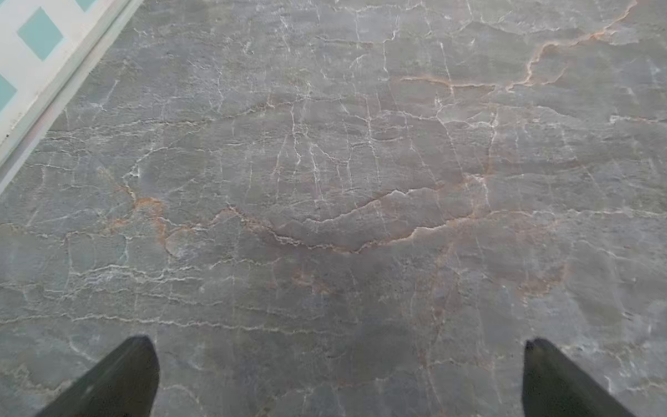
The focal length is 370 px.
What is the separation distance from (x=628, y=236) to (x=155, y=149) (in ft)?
0.848

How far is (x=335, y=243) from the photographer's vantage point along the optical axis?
193mm

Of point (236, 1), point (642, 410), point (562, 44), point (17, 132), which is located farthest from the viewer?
point (17, 132)

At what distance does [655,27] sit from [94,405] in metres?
0.342

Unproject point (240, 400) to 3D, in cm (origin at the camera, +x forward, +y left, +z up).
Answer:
(17.0, 3.9, -7.3)

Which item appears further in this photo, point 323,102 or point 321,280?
point 323,102

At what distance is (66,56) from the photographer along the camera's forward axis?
0.319 m

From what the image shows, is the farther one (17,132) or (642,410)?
(17,132)

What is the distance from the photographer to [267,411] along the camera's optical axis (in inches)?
6.61

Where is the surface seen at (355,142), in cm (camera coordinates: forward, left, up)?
(21.5, -1.3, 3.7)

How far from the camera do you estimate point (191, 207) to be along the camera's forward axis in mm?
205

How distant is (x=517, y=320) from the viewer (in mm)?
175

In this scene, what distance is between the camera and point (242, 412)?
16.8 centimetres

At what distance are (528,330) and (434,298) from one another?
1.63 inches

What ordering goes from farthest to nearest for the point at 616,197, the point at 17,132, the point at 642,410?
the point at 17,132 > the point at 616,197 > the point at 642,410

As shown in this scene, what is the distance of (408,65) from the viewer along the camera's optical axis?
235 mm

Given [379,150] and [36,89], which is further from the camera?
[36,89]

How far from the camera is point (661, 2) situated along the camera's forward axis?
0.244 m

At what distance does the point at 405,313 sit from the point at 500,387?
4.5 centimetres

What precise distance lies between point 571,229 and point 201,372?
7.30 inches

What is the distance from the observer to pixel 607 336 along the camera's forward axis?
0.558ft

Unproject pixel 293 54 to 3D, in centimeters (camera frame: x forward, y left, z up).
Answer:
(24.5, 2.8, 10.0)

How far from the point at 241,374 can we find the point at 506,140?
177 mm
